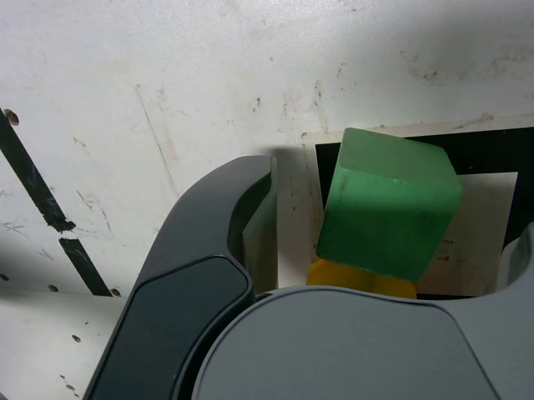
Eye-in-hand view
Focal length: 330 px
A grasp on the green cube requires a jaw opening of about 4 cm.
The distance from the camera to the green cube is 10 cm.
